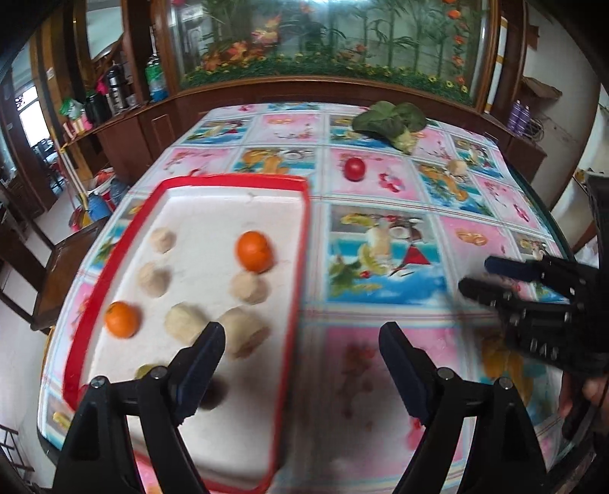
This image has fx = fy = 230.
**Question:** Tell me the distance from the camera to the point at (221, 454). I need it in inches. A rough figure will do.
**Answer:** 5 in

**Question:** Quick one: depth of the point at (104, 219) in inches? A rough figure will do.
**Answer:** 26 in

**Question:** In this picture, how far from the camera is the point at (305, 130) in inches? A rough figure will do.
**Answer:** 16 in

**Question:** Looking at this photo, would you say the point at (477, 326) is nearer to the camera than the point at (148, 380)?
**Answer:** no

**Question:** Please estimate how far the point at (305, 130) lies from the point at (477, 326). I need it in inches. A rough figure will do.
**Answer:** 16 in

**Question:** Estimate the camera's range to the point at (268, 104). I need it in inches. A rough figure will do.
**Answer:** 18 in

